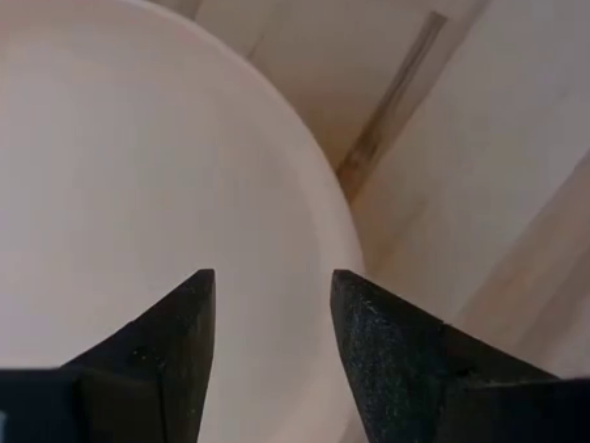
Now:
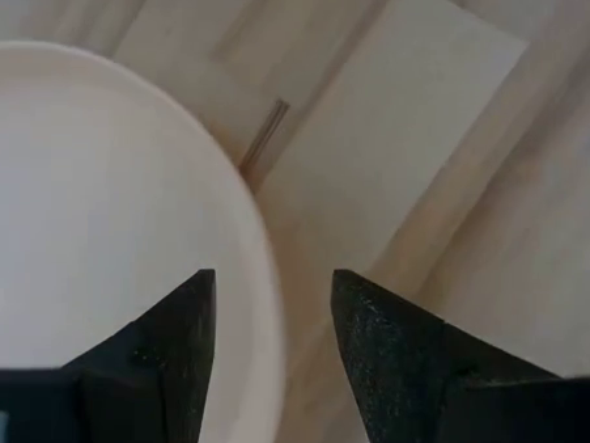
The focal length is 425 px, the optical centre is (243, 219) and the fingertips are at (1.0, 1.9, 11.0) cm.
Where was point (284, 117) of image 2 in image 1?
[440, 35]
